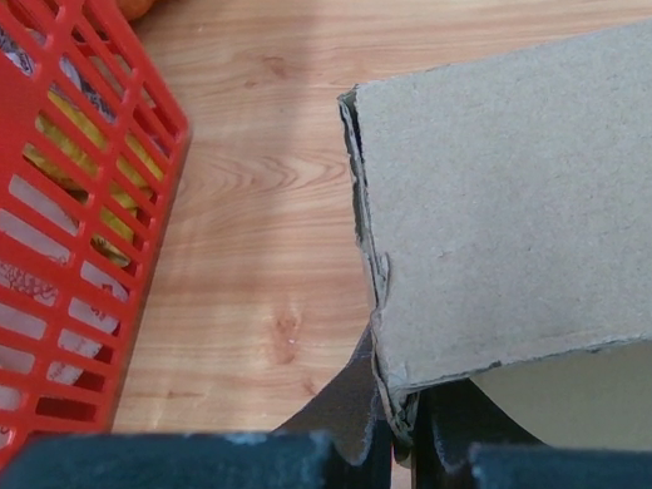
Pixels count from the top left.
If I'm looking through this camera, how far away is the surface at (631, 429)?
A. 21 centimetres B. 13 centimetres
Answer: A
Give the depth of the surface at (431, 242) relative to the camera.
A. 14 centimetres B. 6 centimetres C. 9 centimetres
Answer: C
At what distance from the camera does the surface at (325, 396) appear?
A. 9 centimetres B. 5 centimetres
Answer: A
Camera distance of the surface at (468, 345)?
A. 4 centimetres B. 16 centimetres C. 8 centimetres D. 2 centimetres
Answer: C
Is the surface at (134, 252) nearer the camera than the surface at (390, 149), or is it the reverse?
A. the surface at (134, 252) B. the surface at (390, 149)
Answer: B
